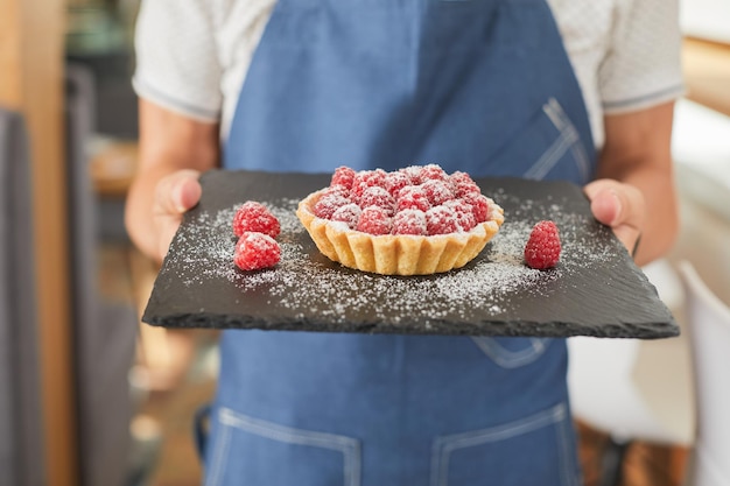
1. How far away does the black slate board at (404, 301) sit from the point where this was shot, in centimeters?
72.1
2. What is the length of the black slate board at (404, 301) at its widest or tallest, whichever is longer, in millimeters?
255
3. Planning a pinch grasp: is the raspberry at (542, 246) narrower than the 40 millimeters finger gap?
Yes.
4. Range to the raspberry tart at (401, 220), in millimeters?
766
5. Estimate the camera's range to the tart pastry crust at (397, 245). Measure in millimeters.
757
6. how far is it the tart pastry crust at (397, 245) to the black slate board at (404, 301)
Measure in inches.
1.8
